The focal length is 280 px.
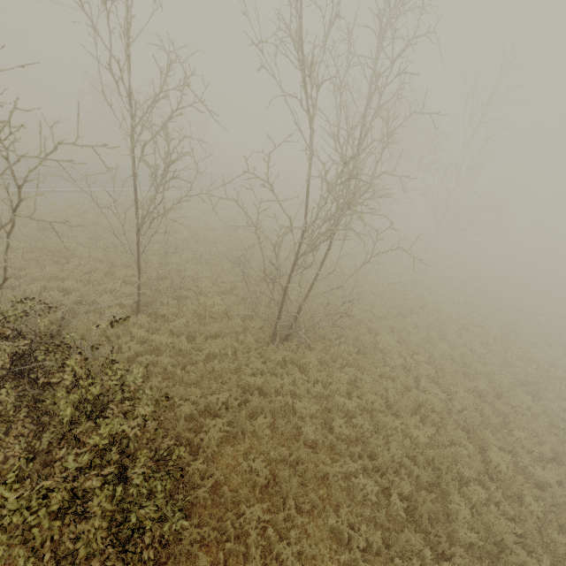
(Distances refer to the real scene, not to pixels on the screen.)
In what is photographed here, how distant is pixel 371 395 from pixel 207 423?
524 cm

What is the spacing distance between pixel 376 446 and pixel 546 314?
21162 mm

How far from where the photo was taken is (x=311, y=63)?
632 cm

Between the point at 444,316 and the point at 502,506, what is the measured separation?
388 inches

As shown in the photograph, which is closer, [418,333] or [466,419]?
[466,419]

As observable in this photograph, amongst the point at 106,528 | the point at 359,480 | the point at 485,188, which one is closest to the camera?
the point at 106,528

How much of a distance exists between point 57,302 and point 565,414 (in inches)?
763

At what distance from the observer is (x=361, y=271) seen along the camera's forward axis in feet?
61.7

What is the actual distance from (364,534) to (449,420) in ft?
14.6

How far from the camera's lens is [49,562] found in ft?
8.01

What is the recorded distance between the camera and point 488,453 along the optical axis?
8.28m

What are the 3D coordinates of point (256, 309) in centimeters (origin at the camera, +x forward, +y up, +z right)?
(1152, -106, -110)

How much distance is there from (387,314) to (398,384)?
489cm

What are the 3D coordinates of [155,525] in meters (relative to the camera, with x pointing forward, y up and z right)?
(3.48, -2.98, -1.57)

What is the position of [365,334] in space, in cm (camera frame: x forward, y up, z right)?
(1201, -220, 351)

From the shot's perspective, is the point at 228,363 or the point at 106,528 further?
the point at 228,363

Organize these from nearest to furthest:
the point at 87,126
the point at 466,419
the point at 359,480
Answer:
the point at 359,480 → the point at 466,419 → the point at 87,126

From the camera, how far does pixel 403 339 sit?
41.1 feet

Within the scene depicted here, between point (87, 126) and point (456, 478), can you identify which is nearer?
point (456, 478)

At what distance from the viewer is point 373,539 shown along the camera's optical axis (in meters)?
5.98
